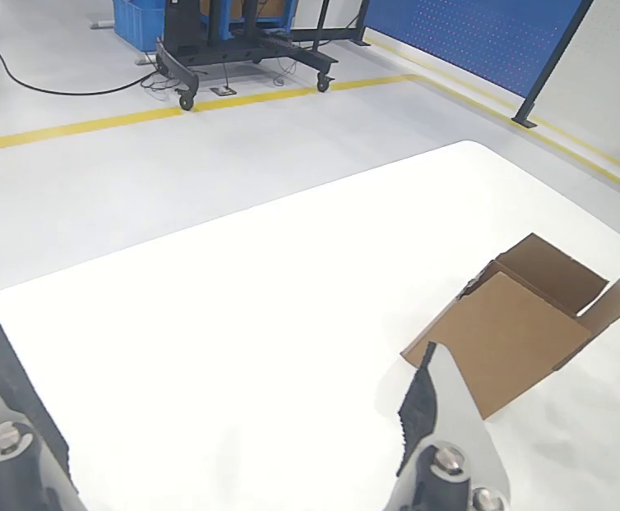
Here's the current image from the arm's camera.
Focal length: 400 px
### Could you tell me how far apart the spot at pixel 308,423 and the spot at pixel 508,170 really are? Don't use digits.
Two feet

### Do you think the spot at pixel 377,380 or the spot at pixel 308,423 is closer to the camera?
The spot at pixel 308,423

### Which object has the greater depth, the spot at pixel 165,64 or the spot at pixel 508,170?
The spot at pixel 165,64

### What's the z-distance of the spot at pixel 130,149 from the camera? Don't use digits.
Five feet

